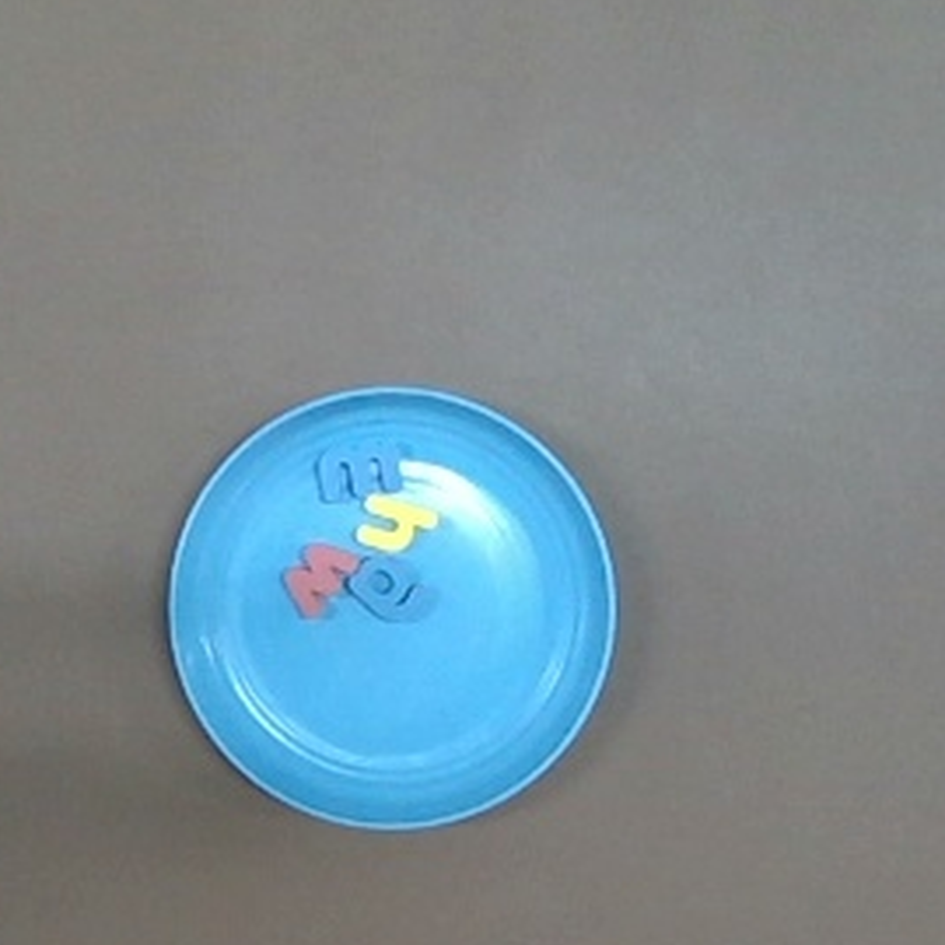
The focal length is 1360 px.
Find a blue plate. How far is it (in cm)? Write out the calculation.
Location: (390, 575)
Edge pixels: (173, 609), (614, 609)
Size in the image = 614 − 173 = 441 px
True size ≈ 19.6 cm
Depth = focal length × true size / size in the image = 1360 × 19.6 / 441 = 60.4 cm
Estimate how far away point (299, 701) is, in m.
0.623
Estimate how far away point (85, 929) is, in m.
0.644
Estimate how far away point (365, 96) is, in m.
0.594
